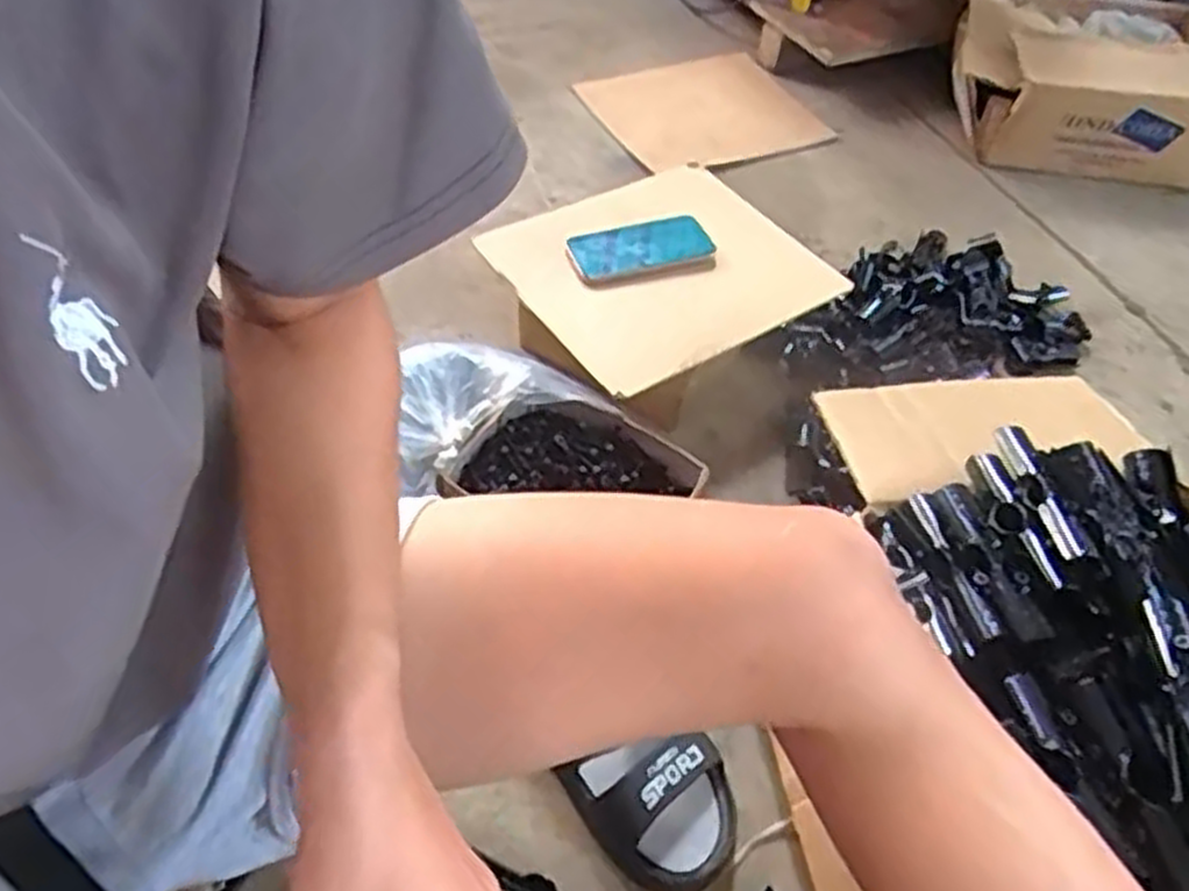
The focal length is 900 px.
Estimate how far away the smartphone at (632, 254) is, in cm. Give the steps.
Edges: (572, 265), (709, 236)
Real size across the view ≈ 14.6 cm
Apparent size = √((709 - 572)² + (265 - 236)²) = 140 px
Distance = focal length × real size / apparent size = 900 × 14.6 / 140 = 93.9 cm
